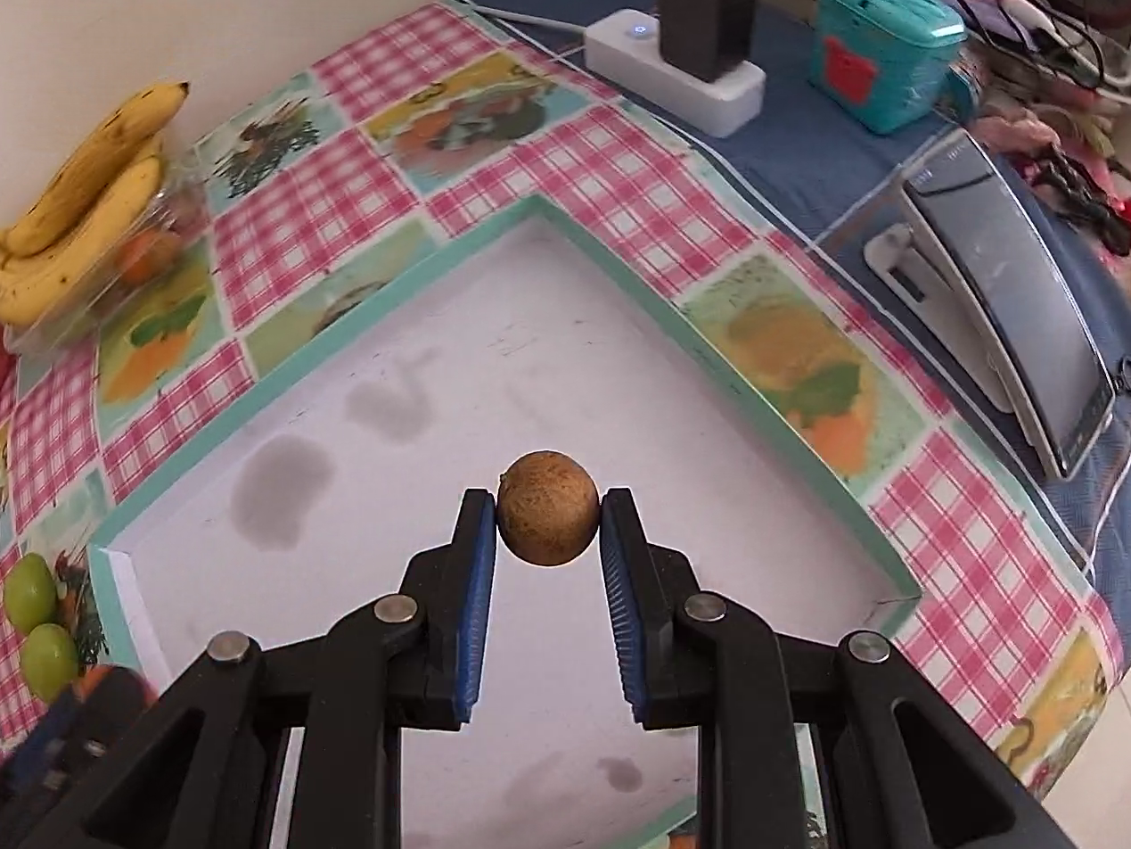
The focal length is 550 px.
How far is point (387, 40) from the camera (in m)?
0.381
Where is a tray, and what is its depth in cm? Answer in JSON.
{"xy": [521, 337], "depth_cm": 23.9}
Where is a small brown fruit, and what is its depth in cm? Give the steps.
Pixel: (545, 490)
Edges: (548, 451), (548, 565)
Span in the image = 565 - 451 = 114 px
True span ~ 2.5 cm
Depth = focal length * true span / span in the image = 550 * 2.5 / 114 = 12.1 cm
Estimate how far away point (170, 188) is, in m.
0.263
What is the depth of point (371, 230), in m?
0.276
